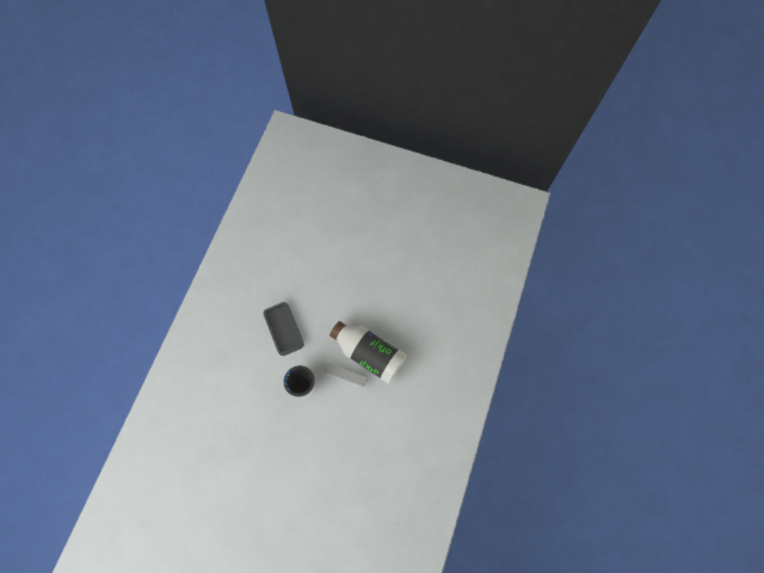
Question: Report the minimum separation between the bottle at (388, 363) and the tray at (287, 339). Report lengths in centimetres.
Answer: 4.7 cm

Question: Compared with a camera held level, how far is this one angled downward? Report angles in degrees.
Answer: 72°

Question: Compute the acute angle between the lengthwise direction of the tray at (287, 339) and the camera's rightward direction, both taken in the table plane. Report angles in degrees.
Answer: 66°

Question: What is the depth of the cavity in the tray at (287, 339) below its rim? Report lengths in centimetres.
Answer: 0.8 cm

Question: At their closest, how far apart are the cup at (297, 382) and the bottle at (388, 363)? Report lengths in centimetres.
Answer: 5.9 cm

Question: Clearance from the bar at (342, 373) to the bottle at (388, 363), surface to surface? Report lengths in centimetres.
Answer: 1.2 cm

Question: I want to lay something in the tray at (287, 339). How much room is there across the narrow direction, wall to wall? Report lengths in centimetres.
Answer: 3.6 cm

